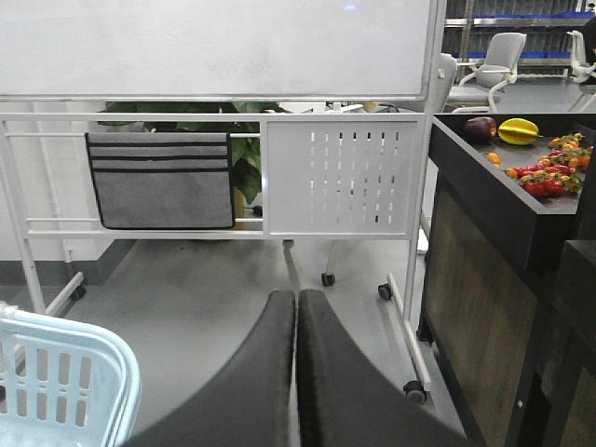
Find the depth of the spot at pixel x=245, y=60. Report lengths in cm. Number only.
122
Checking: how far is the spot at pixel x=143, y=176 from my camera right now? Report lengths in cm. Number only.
134
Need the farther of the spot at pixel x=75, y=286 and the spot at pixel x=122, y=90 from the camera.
spot at pixel x=75, y=286
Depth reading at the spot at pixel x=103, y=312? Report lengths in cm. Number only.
173
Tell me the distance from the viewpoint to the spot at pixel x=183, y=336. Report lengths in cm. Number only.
160
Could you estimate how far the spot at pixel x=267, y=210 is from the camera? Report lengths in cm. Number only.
139
